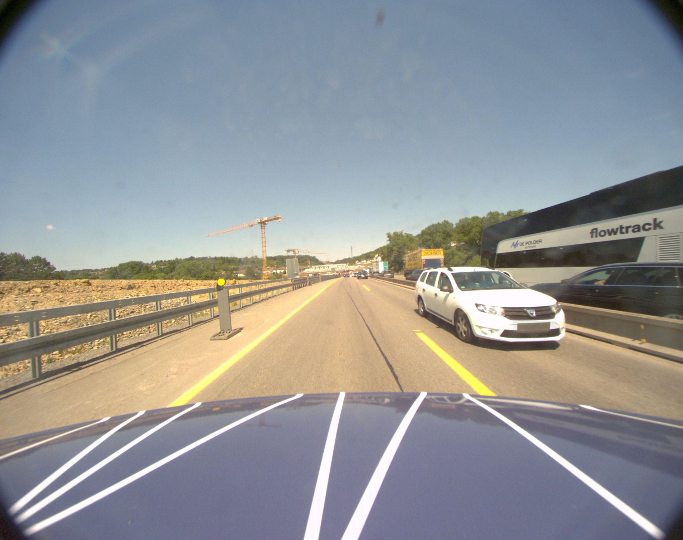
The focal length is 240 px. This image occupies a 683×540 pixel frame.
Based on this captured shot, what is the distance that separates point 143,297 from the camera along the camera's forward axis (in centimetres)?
1404

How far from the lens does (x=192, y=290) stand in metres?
18.9

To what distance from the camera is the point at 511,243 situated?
40.2ft

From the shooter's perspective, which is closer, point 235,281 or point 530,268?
point 530,268

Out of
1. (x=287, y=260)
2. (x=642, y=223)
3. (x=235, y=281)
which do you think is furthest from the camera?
(x=235, y=281)

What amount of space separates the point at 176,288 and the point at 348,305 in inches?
556

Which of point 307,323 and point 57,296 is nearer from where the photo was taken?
point 307,323

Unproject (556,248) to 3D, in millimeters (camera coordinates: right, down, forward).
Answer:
(8633, -968, 9675)

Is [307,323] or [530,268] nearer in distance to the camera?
[307,323]

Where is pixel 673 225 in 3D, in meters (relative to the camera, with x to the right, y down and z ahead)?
(8.52, -1.21, 6.17)

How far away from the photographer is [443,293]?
642 centimetres

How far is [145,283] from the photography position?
1597cm

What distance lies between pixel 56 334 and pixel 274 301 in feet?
27.5

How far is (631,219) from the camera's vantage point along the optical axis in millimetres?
7136

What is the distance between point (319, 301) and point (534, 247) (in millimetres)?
10610

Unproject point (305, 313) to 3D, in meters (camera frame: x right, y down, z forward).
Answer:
(-1.51, 1.65, 9.66)

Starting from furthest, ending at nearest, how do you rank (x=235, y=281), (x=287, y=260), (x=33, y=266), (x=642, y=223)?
(x=33, y=266)
(x=235, y=281)
(x=287, y=260)
(x=642, y=223)

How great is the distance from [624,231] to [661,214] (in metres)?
0.89

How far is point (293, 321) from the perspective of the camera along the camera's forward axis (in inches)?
320

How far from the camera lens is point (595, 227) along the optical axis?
321 inches

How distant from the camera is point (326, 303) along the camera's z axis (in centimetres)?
1224

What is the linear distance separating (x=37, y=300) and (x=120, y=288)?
422 cm

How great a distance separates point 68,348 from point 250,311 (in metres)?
6.90
